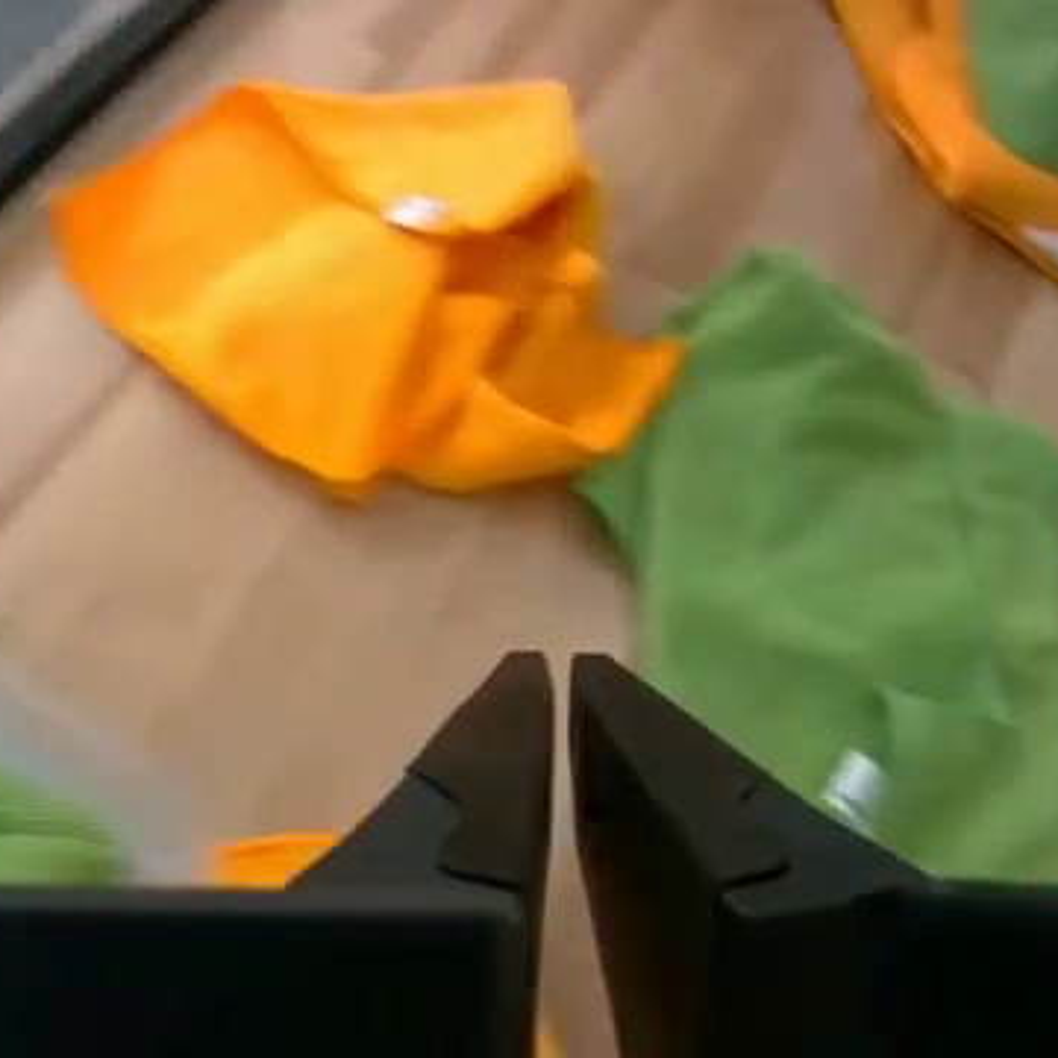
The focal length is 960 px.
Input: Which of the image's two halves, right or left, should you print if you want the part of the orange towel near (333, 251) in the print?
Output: Left
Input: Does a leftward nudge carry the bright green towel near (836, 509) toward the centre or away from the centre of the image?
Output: Toward the centre
